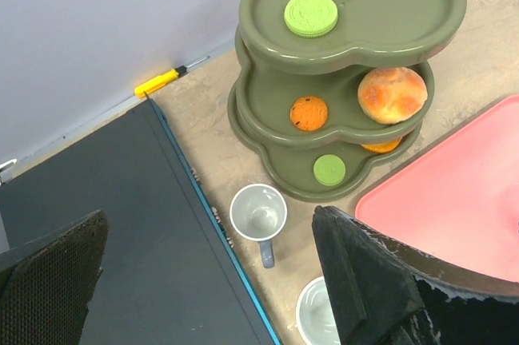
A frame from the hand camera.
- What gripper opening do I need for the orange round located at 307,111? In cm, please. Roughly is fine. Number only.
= 4
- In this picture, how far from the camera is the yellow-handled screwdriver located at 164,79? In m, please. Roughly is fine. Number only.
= 0.60
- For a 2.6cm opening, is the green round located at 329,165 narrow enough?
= no
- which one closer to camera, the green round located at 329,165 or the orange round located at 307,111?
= orange round
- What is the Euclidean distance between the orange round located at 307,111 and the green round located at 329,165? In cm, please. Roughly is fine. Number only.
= 14
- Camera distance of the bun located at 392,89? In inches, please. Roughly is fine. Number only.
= 14
